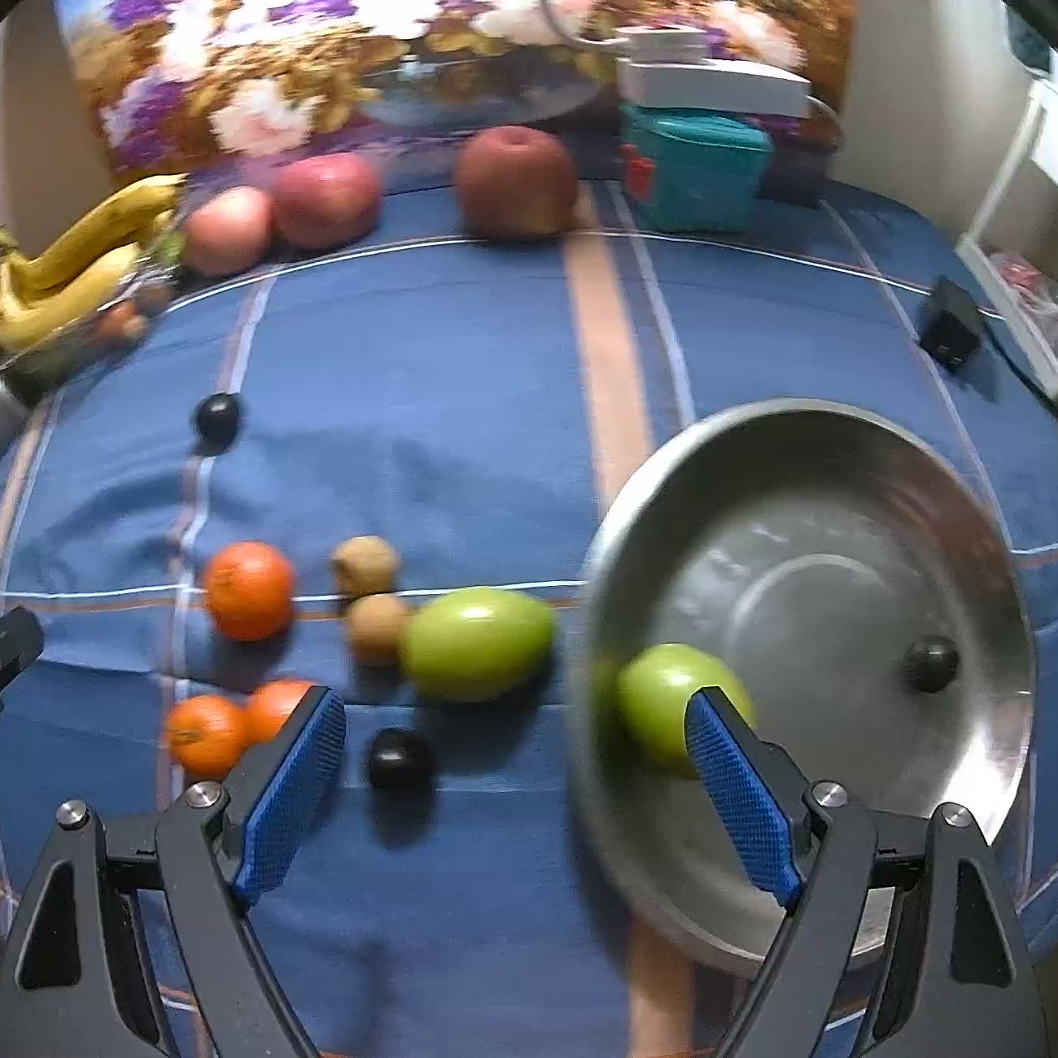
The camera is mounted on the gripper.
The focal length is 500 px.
Operator: Would someone be mistaken to describe the small dark fruit at [398, 762] as bigger than the green fruit at [470, 644]?
Robot: yes
Operator: Answer true or false: the small dark fruit at [398, 762] would be the shorter one if set beside the green fruit at [470, 644].
Robot: true
Operator: If you covered the half of the photo that does show the teal box at [697, 167], which half would stay visible, right or left?
Robot: left
